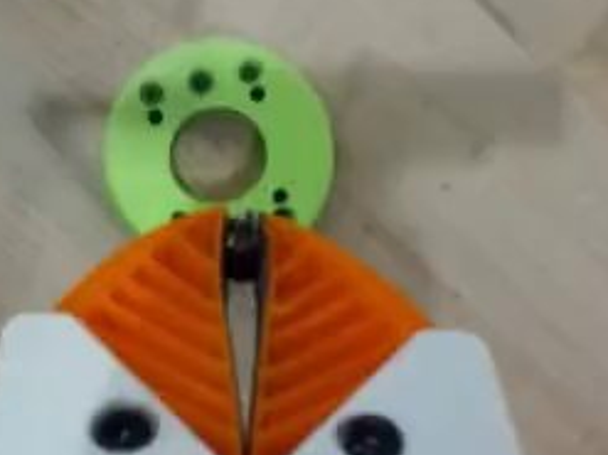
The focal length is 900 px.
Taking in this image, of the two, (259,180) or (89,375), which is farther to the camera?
(259,180)

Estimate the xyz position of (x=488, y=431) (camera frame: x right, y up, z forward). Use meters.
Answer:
(0.024, -0.027, 0.123)

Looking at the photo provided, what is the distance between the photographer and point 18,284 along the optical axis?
14.24 inches

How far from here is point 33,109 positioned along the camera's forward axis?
34.7 cm

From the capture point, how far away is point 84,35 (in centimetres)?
34.2

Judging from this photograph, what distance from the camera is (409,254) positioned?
0.377 metres

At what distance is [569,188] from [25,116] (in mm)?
222

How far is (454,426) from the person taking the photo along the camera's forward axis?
0.408 feet

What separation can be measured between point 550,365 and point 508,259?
0.166 ft

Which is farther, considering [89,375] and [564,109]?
[564,109]

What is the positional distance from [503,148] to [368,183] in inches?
2.22

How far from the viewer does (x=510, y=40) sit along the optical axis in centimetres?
36.1

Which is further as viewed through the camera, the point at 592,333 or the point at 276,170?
the point at 592,333

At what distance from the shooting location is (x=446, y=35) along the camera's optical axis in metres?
0.358

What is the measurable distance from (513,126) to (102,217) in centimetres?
17.0

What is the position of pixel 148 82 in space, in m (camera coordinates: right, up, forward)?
(-0.058, 0.054, 0.331)

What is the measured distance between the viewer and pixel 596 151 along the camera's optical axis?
1.233 feet

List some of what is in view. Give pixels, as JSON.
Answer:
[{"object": "small dark screw", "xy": [240, 249]}]
